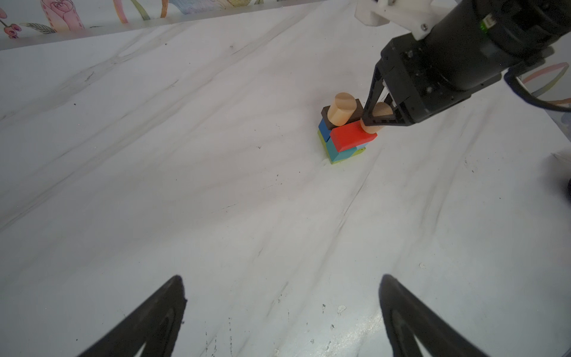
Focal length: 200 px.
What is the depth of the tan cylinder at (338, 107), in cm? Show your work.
Physical size ≈ 2.9 cm
Edges: (331, 104), (351, 114)
Apparent size = √((351 − 331)² + (114 − 104)²) = 22 px
Depth = focal length × physical size ÷ apparent size = 200 × 2.9 ÷ 22 = 26.4 cm
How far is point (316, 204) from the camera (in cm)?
30.6
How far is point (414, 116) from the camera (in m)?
0.17
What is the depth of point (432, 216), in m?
0.32
